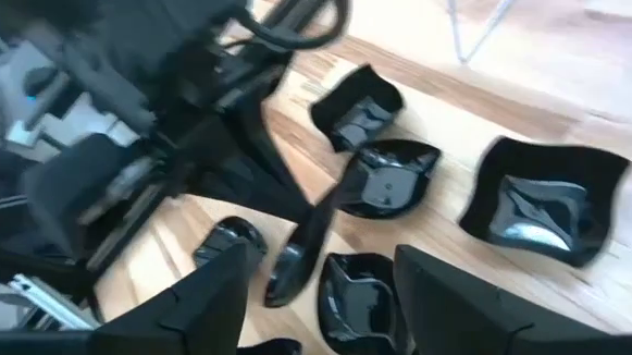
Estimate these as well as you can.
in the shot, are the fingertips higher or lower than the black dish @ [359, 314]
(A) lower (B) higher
B
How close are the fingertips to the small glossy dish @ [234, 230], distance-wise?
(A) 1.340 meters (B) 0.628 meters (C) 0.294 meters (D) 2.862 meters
C
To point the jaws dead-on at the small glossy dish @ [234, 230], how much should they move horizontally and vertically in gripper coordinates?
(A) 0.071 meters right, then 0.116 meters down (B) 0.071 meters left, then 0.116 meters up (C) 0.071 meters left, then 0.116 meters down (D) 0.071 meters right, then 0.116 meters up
C
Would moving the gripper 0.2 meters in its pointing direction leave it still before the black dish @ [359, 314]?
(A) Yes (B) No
B
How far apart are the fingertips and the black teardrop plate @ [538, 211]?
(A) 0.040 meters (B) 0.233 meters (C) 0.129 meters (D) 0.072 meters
B
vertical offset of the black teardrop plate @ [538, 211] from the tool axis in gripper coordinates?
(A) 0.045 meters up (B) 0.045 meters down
B
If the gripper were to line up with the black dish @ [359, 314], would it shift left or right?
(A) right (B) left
A
